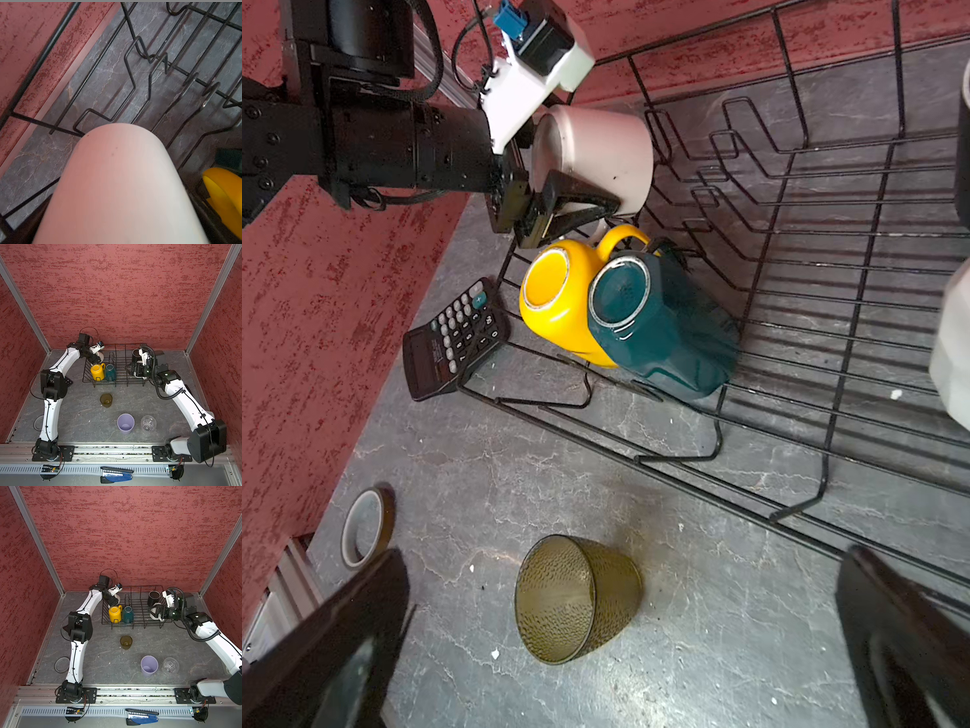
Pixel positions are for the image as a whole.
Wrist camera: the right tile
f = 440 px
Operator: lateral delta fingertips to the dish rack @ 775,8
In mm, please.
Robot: 124 right
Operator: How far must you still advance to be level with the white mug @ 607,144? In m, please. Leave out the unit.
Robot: 0.324
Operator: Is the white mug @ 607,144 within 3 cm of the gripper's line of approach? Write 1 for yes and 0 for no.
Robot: 0
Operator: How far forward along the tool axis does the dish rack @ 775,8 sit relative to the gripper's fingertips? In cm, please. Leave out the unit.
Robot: 33.1
